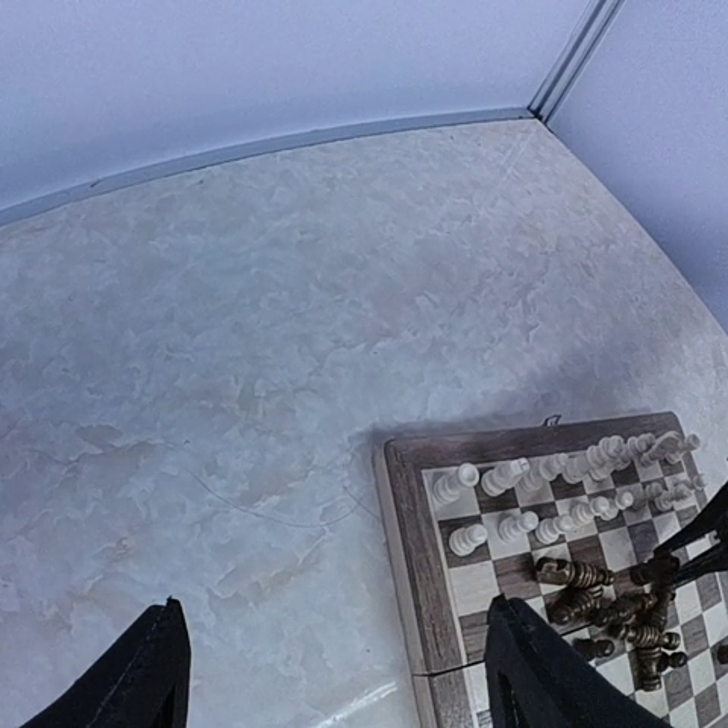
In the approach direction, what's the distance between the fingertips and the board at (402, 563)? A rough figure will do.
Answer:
150 millimetres
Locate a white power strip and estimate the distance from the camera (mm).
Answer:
not visible
